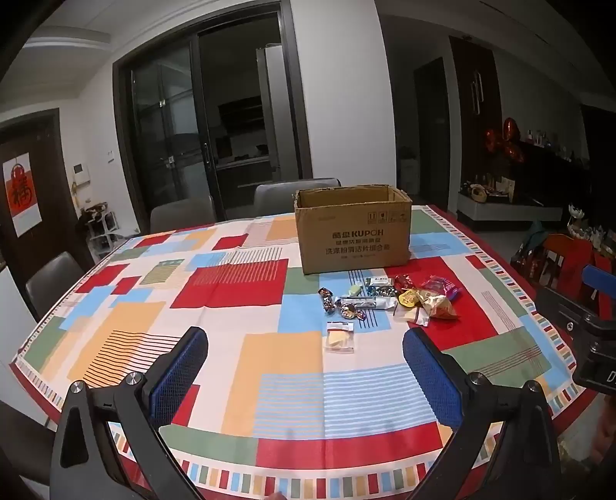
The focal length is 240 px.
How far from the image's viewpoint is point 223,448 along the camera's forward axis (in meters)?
0.202

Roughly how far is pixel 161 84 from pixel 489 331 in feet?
7.548

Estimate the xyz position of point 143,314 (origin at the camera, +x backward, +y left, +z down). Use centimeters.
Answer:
(-43.7, 36.7, 12.0)

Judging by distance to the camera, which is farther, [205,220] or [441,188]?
[441,188]

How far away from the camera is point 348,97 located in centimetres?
124.8

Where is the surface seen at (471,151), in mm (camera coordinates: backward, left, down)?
(-1947, -1862, -1227)

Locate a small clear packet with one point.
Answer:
(339, 337)

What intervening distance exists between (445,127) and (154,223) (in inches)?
122.91

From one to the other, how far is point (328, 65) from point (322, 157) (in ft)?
2.182

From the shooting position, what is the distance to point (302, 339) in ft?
1.160

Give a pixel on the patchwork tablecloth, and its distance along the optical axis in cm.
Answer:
(230, 284), 50.7 cm

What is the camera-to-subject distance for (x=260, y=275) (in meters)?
0.529

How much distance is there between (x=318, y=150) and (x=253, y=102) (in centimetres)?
244.0

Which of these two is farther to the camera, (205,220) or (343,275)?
(205,220)

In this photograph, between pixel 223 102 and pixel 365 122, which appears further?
pixel 223 102

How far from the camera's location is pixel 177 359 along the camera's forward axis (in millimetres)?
77

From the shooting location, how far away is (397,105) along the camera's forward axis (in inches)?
114.12

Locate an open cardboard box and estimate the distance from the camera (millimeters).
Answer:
(352, 230), 450 millimeters

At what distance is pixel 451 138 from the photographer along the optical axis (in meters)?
2.133

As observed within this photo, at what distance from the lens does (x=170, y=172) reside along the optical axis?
1.615 meters
